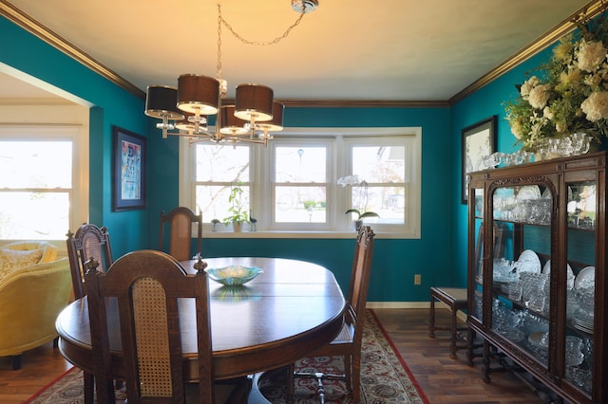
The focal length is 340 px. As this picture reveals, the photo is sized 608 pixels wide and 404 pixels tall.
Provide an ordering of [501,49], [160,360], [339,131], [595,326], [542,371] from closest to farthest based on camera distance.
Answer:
[160,360]
[595,326]
[542,371]
[501,49]
[339,131]

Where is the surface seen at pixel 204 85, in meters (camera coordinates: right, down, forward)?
(-0.49, -0.58, 1.71)

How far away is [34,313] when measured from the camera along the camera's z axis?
2580 millimetres

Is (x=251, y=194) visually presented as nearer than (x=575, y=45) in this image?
No

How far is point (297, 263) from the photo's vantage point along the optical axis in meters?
2.75

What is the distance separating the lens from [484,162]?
8.66 feet

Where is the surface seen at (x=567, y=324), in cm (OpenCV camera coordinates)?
(133, 62, 173)

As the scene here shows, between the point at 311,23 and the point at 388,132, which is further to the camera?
the point at 388,132

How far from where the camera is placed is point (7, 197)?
4125 mm

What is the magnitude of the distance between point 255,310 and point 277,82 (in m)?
2.45

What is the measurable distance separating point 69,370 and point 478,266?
3140 mm

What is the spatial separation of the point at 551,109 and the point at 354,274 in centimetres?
148

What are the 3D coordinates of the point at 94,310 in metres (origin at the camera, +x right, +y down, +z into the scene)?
(-0.68, 0.35, 1.11)

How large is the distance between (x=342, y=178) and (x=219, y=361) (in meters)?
3.07

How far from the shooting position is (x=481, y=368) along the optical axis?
102 inches

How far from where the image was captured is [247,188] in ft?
13.6

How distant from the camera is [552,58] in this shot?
2158mm

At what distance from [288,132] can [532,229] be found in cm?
265

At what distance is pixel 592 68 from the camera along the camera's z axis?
1.67 m

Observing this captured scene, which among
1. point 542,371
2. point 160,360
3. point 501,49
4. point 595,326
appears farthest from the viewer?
point 501,49

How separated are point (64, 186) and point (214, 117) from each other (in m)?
2.04

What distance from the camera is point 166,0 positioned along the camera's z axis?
1963 mm

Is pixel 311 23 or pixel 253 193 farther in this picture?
pixel 253 193
